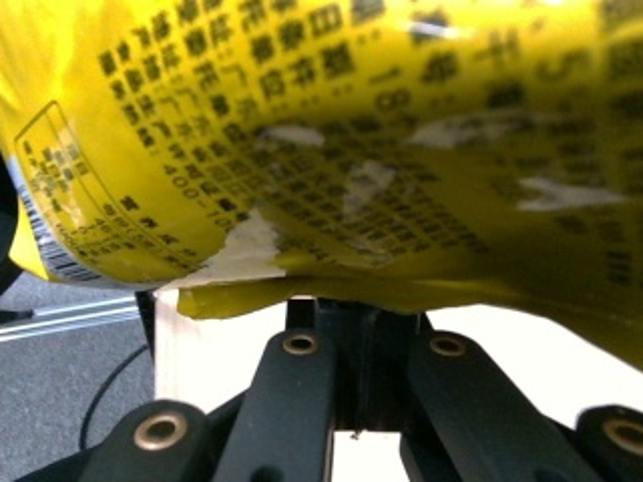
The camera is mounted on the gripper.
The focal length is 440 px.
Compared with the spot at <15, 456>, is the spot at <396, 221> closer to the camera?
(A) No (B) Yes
(B) Yes

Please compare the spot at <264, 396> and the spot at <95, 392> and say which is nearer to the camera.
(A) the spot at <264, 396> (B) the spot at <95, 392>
(A) the spot at <264, 396>

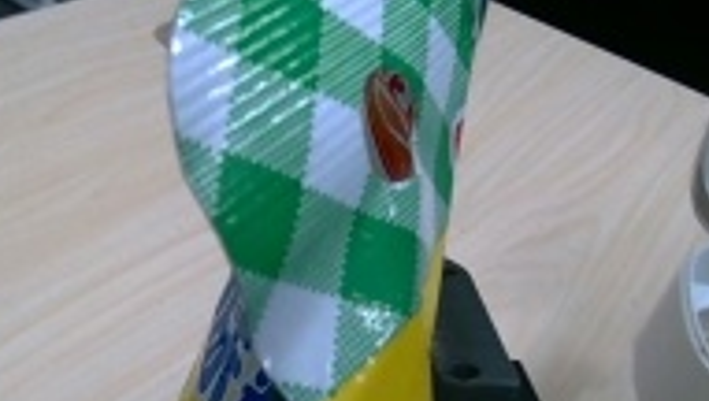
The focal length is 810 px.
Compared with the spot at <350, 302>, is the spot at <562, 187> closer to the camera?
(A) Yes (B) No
(B) No

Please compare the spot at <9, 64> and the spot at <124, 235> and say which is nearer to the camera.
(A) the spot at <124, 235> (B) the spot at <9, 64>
(A) the spot at <124, 235>

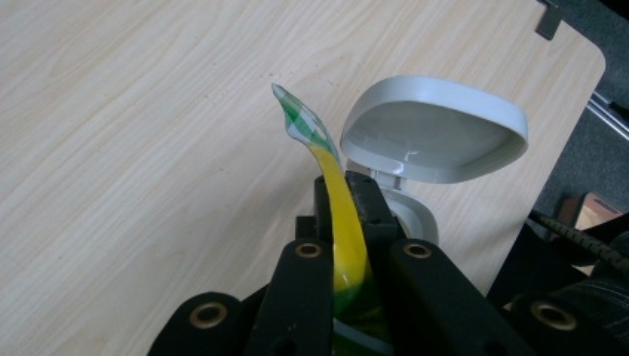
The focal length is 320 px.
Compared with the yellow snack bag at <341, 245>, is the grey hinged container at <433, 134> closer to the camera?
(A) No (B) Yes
(A) No

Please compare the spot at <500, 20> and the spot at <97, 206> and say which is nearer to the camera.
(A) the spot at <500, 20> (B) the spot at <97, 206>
(B) the spot at <97, 206>

